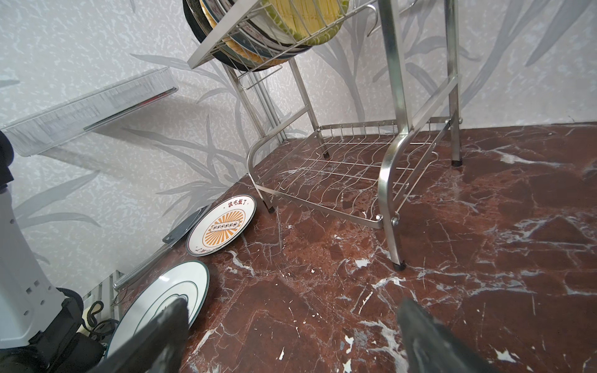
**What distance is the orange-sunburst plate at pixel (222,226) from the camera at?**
21.8 inches

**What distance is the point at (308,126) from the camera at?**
32.3 inches

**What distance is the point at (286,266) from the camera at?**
14.6 inches

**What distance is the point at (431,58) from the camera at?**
17.8 inches

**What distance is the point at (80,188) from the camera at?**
22.3 inches

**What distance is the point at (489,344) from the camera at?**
7.8 inches

